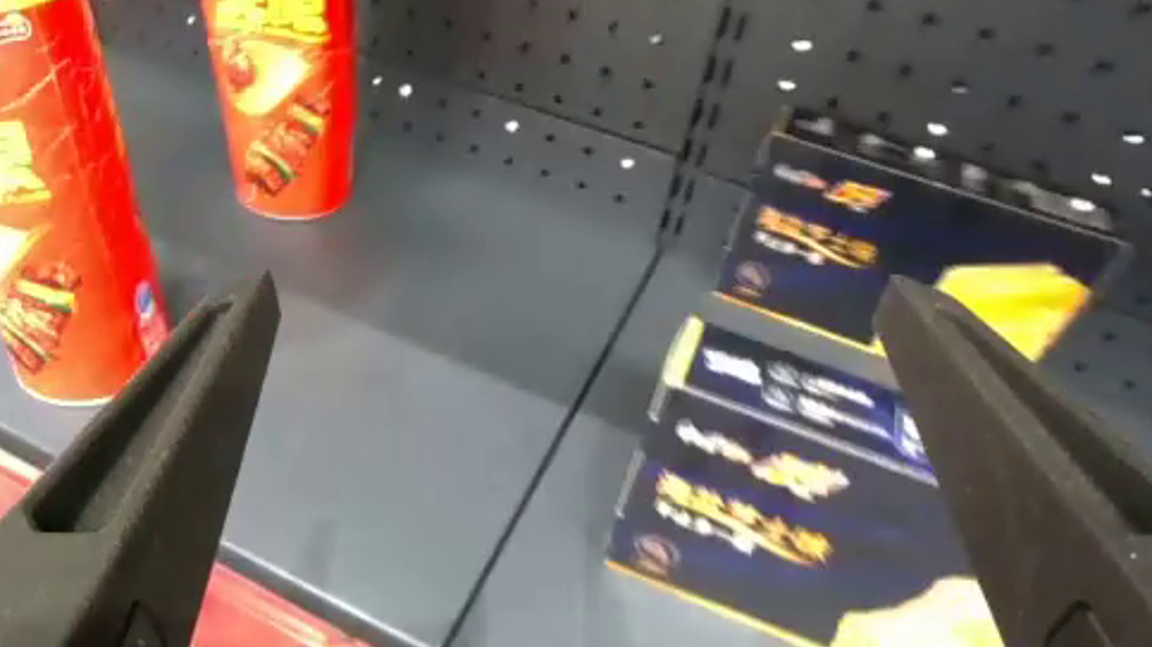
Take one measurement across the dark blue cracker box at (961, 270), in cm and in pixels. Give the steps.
Actual span ≈ 17.3 cm
Edge pixels: (751, 200), (1082, 310)
Apparent span = √((1082 − 751)² + (310 − 200)²) = 349 px
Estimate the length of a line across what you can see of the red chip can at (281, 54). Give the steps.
Actual span ≈ 7.1 cm
Edge pixels: (211, 58), (354, 50)
Apparent span = √((354 − 211)² + (58 − 50)²) = 143 px
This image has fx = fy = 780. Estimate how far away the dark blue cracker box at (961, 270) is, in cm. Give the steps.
Depth = focal length × actual span / apparent span = 780 × 17.3 / 349 = 38.7 cm
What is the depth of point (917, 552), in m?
0.258
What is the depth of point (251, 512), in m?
0.311
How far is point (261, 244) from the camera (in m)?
0.429
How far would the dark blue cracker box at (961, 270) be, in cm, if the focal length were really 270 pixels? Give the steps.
Depth = focal length × actual span / apparent span = 270 × 17.3 / 349 = 13.4 cm
